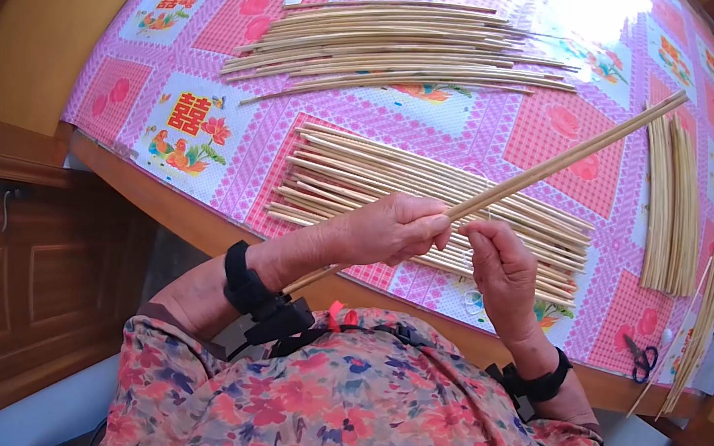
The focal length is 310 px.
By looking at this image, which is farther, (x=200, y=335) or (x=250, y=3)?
(x=250, y=3)

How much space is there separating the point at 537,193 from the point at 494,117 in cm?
17.0

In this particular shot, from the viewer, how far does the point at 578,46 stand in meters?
0.506

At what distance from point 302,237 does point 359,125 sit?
0.337 metres

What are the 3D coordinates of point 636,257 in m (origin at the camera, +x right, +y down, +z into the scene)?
(0.637, 0.076, 0.474)

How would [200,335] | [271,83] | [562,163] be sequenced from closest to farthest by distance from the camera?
[562,163] < [200,335] < [271,83]

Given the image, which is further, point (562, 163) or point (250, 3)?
point (250, 3)

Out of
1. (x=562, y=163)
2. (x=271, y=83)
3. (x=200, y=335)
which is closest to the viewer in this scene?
(x=562, y=163)

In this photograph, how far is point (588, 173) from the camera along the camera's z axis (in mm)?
494

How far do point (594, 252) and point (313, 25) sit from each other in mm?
758

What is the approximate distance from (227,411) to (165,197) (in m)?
0.574

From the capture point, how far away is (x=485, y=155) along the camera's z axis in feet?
1.689

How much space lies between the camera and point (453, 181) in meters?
0.517

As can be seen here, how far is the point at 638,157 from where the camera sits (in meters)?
0.490

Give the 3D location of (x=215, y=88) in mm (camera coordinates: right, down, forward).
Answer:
(-317, -289, 567)

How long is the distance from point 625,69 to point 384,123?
70.6 centimetres

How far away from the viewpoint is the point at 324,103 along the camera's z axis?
0.543 m

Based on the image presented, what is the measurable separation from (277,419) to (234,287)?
126 millimetres

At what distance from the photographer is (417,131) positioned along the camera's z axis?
0.528m

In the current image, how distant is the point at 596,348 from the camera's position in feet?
1.538

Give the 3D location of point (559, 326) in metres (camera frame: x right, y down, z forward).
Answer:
(0.399, 0.209, 0.483)

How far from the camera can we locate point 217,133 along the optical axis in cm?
56.5

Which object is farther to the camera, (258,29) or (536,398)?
(258,29)
